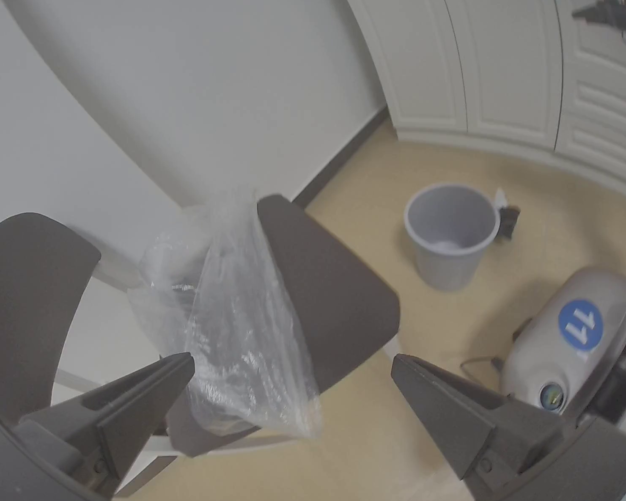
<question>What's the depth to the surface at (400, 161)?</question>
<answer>About 105.0 centimeters.</answer>
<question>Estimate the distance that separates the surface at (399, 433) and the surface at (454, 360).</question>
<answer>About 23.4 centimeters.</answer>
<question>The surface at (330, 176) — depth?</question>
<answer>About 116.5 centimeters.</answer>
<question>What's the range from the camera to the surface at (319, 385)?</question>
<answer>About 20.2 centimeters.</answer>
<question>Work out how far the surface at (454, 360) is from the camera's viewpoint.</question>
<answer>About 49.2 centimeters.</answer>
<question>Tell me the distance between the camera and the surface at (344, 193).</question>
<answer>About 107.7 centimeters.</answer>
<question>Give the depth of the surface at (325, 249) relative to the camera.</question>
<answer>About 30.4 centimeters.</answer>
